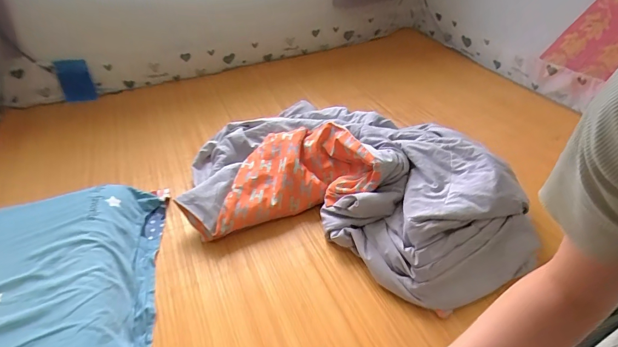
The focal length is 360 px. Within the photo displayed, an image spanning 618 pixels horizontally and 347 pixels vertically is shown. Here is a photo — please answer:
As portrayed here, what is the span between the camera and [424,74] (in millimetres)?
1587

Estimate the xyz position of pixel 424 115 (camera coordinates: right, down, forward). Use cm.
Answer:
(47.2, -23.8, 145.9)

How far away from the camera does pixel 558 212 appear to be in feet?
1.072

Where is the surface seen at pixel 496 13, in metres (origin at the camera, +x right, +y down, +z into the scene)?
(0.723, -0.619, 1.384)

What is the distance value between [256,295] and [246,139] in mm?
499

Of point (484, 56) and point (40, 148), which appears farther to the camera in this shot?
point (484, 56)

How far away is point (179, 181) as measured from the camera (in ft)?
3.620

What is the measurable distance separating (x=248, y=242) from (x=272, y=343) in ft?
0.857

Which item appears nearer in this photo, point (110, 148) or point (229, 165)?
point (229, 165)

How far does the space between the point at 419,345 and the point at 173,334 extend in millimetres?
487

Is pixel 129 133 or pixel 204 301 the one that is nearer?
pixel 204 301

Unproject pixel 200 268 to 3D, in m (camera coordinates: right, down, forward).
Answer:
(-0.256, 0.225, 0.847)

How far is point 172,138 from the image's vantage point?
4.383 feet

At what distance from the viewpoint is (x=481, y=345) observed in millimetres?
382

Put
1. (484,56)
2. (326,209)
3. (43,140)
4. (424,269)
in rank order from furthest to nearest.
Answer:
(484,56), (43,140), (326,209), (424,269)

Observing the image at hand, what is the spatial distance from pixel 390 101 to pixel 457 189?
0.729m

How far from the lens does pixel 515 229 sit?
75.8cm

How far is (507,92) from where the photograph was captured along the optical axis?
4.714 feet

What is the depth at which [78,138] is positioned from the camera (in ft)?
4.118

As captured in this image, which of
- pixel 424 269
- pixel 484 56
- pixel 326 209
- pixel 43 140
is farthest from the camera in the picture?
pixel 484 56

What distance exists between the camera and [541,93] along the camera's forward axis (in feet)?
4.492

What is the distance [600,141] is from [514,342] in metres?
0.239

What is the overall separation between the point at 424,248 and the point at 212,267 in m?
0.483
